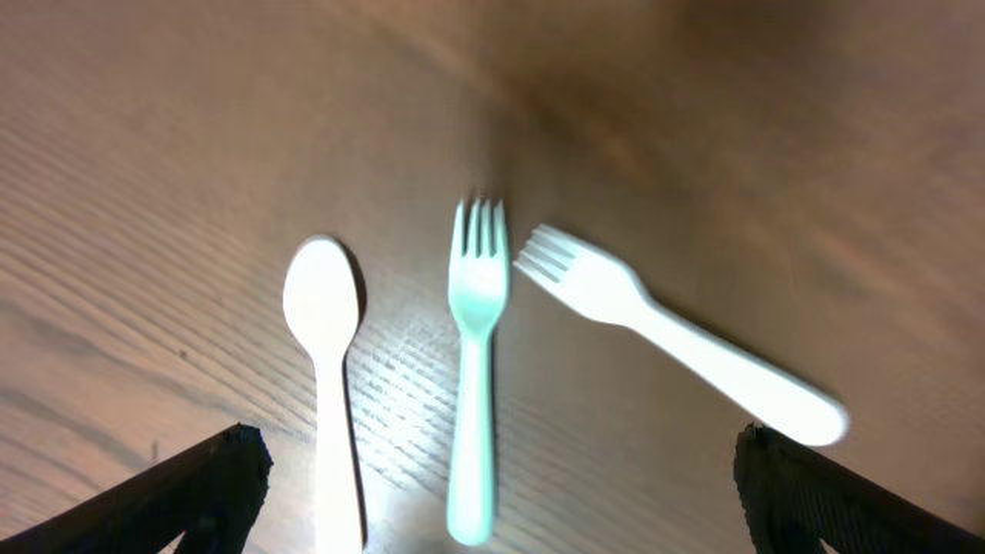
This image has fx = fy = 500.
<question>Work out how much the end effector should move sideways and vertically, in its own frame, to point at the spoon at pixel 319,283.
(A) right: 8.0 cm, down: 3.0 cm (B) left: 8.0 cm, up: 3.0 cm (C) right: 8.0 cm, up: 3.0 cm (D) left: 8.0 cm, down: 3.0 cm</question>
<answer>D</answer>
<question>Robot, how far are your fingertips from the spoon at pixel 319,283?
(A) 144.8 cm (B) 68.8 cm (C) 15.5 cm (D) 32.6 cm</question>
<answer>C</answer>
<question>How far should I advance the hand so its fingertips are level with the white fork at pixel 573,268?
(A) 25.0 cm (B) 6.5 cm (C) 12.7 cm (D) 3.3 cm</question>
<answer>C</answer>
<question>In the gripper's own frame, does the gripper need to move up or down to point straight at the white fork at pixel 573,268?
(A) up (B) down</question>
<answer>B</answer>
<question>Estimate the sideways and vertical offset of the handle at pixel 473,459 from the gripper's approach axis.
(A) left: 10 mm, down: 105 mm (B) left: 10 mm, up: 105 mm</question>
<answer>A</answer>
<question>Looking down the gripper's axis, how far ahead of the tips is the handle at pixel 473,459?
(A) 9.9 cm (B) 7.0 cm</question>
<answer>A</answer>
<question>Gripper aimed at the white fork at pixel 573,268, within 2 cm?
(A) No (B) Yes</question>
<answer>A</answer>
